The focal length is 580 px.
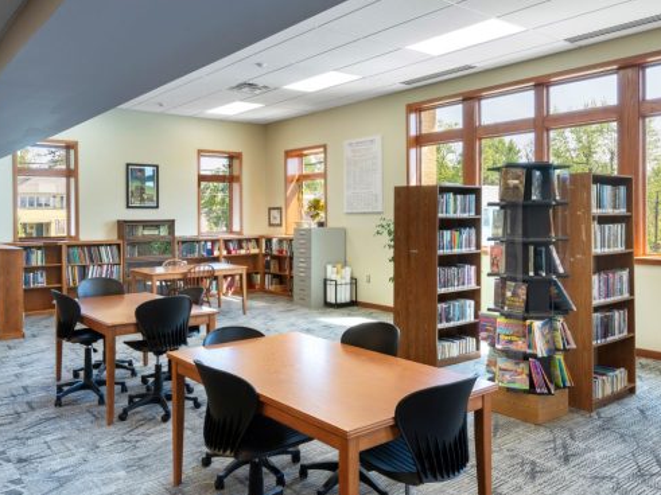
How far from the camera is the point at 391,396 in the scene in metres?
2.66

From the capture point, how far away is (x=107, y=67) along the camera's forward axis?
3.00 m

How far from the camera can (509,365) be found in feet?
14.5

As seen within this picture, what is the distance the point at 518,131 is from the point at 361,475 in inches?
195

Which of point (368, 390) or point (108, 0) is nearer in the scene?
point (108, 0)

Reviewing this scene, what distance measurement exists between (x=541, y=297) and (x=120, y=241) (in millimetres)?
6932

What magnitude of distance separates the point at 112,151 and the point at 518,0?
274 inches

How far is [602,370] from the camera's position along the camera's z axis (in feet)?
15.8

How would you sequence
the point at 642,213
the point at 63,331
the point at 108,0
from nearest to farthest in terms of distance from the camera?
the point at 108,0 → the point at 63,331 → the point at 642,213

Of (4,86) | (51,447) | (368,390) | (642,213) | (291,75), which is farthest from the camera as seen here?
(291,75)

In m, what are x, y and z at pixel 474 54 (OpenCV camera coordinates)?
(1.58, -2.15, 6.35)

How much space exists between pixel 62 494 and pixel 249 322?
472cm

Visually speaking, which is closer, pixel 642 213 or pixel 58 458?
pixel 58 458

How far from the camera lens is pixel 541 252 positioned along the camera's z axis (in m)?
4.39

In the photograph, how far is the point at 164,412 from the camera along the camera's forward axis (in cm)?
456

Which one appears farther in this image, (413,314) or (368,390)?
(413,314)

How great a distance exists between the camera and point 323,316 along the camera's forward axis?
848cm

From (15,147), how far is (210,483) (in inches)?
167

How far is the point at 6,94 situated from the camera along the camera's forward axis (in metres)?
3.49

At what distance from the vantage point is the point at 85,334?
16.6ft

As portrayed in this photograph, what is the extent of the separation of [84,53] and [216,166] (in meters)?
8.09

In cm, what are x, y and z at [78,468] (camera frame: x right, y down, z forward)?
(-155, 135, 366)

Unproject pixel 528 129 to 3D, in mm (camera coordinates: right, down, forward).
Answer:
(2357, -1428, 6943)
